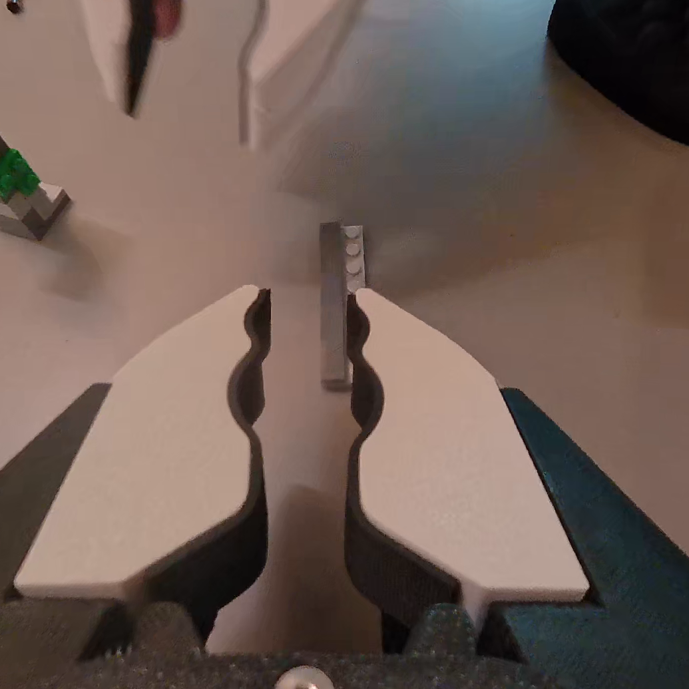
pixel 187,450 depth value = 79 millimetres
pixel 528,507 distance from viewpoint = 75 millimetres
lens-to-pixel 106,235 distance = 211 millimetres
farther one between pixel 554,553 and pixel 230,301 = Pixel 230,301
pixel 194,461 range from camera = 78 millimetres
